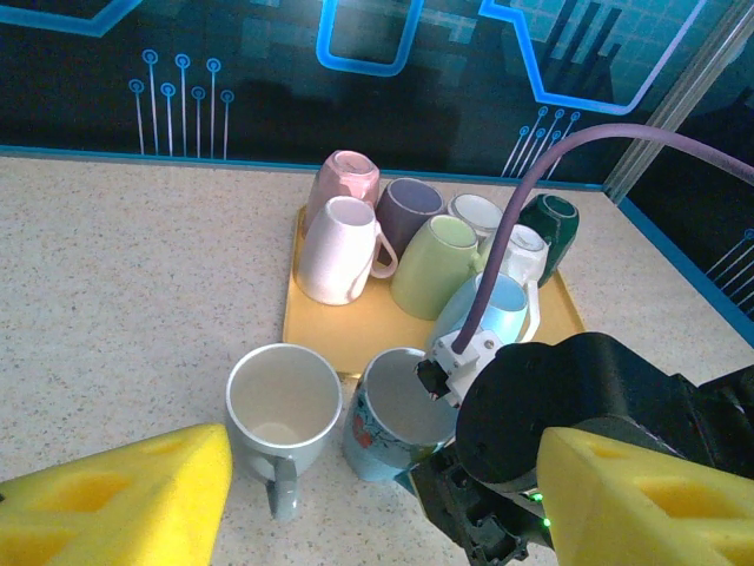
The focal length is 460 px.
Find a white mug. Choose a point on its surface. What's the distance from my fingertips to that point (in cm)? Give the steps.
Where the fingertips would meet: at (383, 451), depth ≈ 9.3 cm
White mug: at (283, 407), depth ≈ 38.4 cm
Forward = object depth - fingertip depth = 38.4 - 9.3 = 29.1 cm
Right of the fingertips ≈ -8.0 cm
Down from the fingertips ≈ 7.0 cm
Distance = √(forward² + right² + down²) = √(29.1² + (-8.0)² + 7.0²) = 31.0 cm
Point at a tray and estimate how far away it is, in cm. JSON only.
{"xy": [355, 336], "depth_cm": 49.4}
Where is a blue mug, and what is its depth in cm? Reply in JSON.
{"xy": [394, 413], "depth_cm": 33.2}
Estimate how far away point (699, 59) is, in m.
0.785
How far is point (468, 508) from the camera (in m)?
0.245
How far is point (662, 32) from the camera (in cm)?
73.9
